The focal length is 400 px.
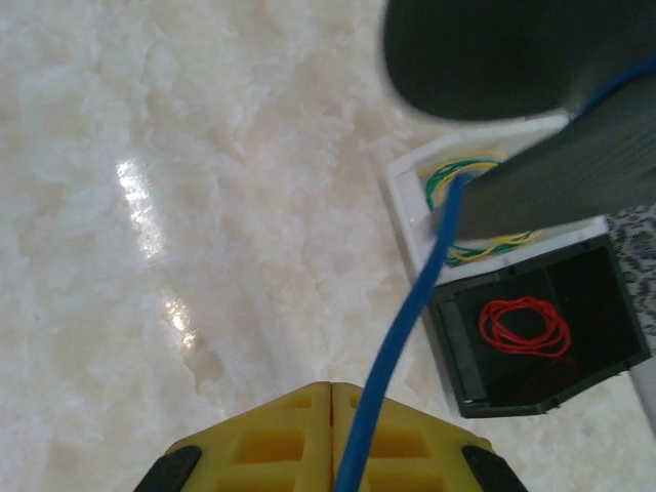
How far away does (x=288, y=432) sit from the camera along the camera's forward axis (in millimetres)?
71

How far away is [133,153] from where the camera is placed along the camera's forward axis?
344 millimetres

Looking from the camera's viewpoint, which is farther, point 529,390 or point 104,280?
point 529,390

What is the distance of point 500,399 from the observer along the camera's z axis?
0.35m

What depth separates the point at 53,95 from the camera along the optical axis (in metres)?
0.33

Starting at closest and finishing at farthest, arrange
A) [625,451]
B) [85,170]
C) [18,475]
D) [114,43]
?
[18,475] < [85,170] < [114,43] < [625,451]

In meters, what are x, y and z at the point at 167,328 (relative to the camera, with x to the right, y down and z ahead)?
(-0.131, 0.064, 0.327)

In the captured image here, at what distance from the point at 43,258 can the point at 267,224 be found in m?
0.18

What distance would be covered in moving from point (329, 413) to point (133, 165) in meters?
0.33

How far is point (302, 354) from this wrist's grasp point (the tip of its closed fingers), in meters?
0.27

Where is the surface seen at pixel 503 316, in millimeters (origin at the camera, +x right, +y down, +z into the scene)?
(182, 68, 415)

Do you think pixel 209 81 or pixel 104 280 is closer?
pixel 104 280

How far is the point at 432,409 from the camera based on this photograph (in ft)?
1.25

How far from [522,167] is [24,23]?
426 mm

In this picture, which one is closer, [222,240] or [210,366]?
[210,366]

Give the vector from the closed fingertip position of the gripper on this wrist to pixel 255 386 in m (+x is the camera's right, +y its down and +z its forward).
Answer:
(-0.062, 0.080, 0.245)

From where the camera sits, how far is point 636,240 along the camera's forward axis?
1.344 feet

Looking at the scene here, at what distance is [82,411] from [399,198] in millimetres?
311

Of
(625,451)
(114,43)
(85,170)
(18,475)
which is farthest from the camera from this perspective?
(625,451)

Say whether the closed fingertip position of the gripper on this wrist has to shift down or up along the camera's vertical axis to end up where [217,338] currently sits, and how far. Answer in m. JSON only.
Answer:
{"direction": "down", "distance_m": 0.039}

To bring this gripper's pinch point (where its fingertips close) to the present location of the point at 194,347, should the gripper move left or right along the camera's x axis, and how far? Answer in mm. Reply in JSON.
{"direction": "left", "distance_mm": 111}

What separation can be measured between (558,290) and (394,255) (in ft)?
0.64

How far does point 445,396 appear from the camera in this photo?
387 mm

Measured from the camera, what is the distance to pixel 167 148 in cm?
35.3

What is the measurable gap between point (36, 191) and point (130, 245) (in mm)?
83

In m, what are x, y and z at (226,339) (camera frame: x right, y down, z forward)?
(-0.086, 0.075, 0.339)

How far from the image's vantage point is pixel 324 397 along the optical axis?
0.08 meters
